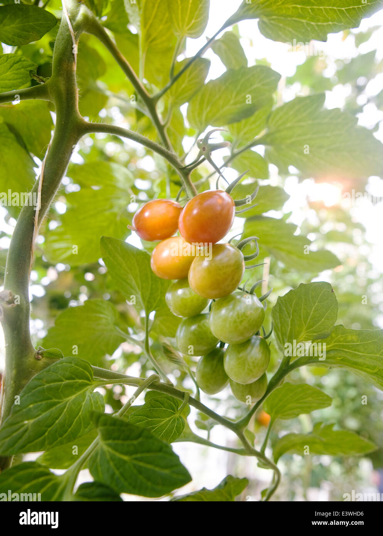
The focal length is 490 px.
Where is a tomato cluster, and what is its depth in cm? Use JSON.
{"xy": [204, 286], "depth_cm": 28.1}
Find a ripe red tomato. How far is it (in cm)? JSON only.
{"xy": [207, 217], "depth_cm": 27.4}
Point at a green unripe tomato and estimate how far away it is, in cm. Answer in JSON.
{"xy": [236, 317], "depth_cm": 28.3}
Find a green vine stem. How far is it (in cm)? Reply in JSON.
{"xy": [206, 411], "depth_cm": 32.3}
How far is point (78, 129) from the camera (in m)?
0.30
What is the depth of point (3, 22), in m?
0.31
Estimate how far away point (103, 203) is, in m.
0.46
